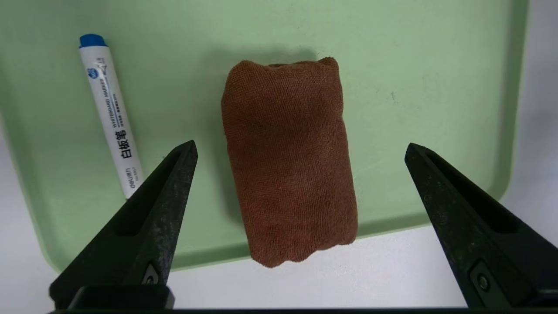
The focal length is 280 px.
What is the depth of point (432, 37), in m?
0.224
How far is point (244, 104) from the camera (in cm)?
15.9
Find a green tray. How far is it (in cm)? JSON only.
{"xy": [427, 53], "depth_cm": 22.6}
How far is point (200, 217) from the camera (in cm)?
21.9
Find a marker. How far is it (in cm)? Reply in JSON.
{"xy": [96, 57], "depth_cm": 17.1}
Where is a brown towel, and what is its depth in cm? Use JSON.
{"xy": [281, 103], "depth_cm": 16.1}
